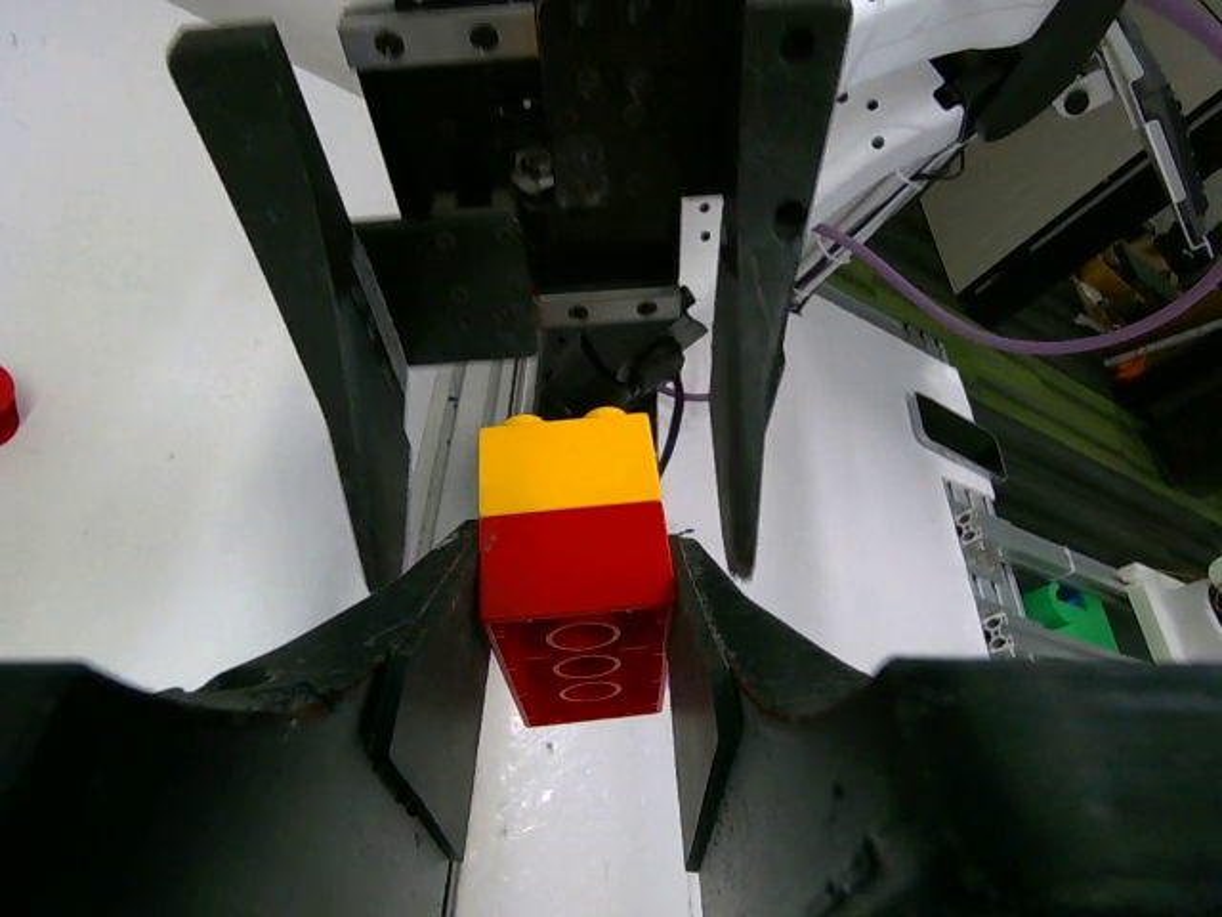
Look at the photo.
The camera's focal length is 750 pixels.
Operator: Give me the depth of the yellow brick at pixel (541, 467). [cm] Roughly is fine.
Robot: 13cm
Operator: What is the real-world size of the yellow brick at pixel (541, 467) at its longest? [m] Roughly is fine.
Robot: 0.03m
